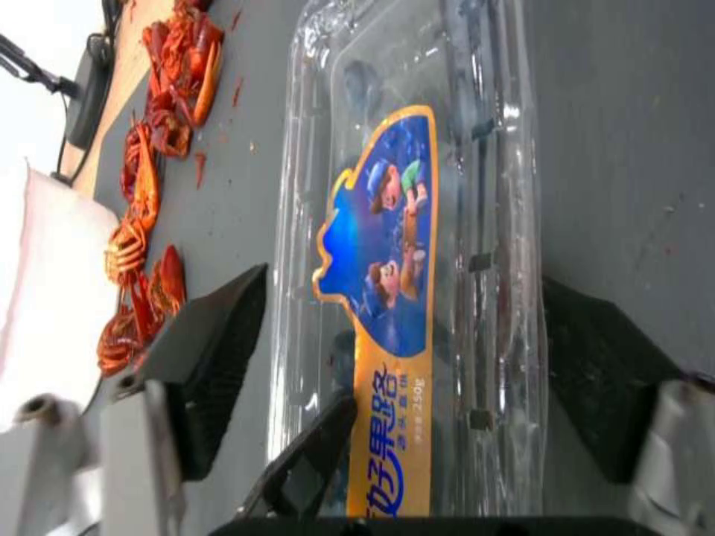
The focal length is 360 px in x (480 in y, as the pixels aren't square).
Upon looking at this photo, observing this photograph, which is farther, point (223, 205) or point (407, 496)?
point (223, 205)

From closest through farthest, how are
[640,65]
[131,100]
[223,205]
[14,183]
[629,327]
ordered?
[629,327] → [640,65] → [223,205] → [14,183] → [131,100]

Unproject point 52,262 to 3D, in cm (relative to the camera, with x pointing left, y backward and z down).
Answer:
(28.2, -32.7, -0.7)

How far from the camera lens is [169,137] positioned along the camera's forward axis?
1.032ft

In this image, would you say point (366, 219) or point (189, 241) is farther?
point (189, 241)

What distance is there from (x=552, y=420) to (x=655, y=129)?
0.074 m

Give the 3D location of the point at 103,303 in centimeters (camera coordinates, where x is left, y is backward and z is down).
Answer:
(26.0, -36.1, 2.4)

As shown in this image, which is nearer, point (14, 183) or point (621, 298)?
point (621, 298)

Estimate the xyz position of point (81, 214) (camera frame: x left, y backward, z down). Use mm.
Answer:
(286, -365, -45)

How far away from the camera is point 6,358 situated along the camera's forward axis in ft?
0.993

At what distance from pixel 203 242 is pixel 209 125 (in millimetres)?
80

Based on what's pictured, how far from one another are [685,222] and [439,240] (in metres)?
0.069

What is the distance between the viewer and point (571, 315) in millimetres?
99

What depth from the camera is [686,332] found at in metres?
0.098

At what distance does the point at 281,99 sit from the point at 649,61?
0.650 ft

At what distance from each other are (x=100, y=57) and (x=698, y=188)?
722 mm

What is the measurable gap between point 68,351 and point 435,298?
0.377 m

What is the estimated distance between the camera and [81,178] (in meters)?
0.586

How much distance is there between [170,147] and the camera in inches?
12.40

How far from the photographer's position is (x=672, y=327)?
0.100m

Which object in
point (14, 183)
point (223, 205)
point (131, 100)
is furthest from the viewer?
point (131, 100)

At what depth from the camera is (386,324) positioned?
0.424 ft

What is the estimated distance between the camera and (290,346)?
0.536ft
